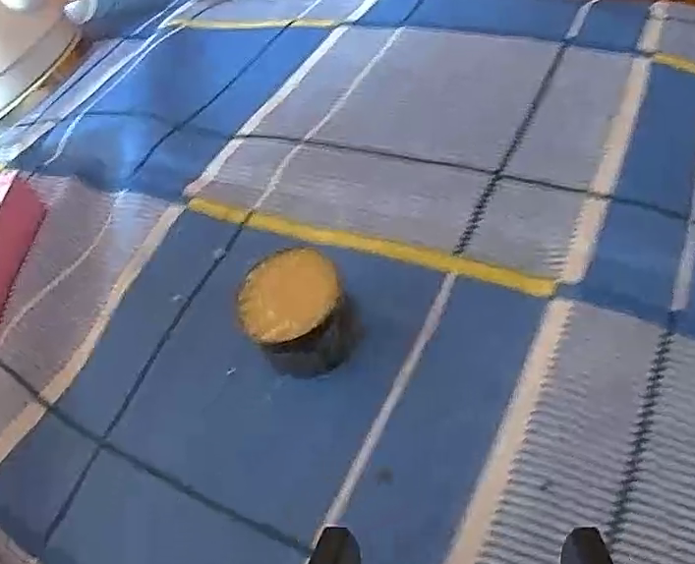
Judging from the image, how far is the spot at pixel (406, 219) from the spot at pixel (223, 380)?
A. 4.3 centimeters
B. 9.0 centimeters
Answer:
B
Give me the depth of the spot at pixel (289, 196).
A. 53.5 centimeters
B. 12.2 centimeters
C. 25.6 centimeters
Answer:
C
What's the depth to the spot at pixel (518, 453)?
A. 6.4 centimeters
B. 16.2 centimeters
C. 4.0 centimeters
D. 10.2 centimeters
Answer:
B
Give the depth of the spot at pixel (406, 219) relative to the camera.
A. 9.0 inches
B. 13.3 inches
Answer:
A
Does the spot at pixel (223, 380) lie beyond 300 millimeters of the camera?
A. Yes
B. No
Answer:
B
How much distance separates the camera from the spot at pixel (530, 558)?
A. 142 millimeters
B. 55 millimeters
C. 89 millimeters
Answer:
A
